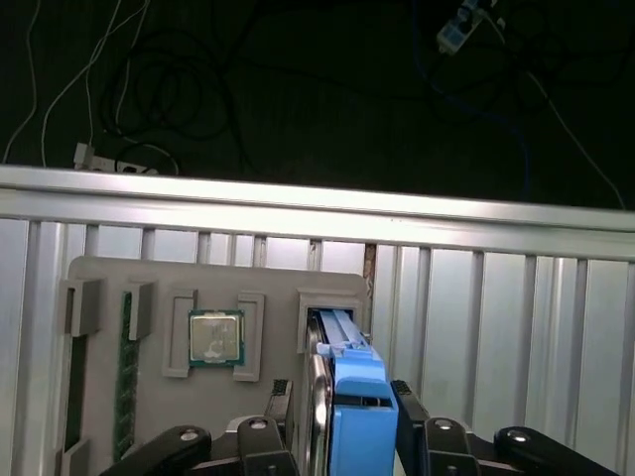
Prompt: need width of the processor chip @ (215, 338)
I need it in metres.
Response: Approx. 0.037 m

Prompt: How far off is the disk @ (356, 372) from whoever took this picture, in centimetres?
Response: Approx. 12.8 cm

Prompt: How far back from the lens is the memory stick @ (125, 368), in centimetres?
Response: Approx. 25.2 cm

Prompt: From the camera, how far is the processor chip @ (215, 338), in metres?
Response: Approx. 0.260 m

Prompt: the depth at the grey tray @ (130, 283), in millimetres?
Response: Approx. 250 mm

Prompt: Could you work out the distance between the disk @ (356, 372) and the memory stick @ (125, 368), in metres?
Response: Approx. 0.189 m

